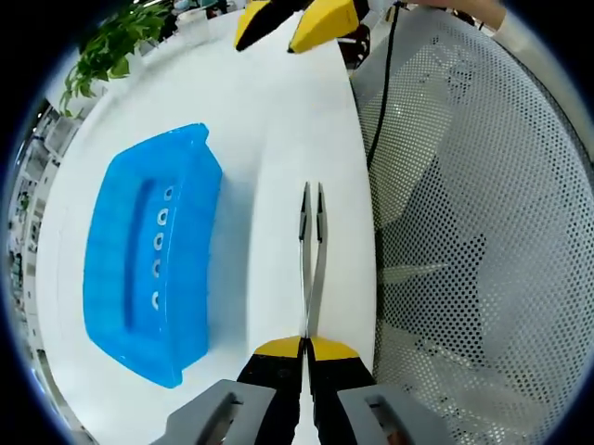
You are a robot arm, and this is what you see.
[request] At which pixel can you see the tweezers, and how far away, in centimetres? Answer "missing" if you can't see it.
[reply] (319, 263), 13.4 cm
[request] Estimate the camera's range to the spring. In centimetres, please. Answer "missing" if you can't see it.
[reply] missing
[request] What's nearer the camera in this picture, the spot at (263, 225) or the blue container near (193, 271)? Answer "missing" if you can't see it.
[reply] blue container near (193, 271)
[request] depth from camera for the white worktop near (279, 121)
In centimetres, please. Answer "missing" if you can't see it.
[reply] 16.4
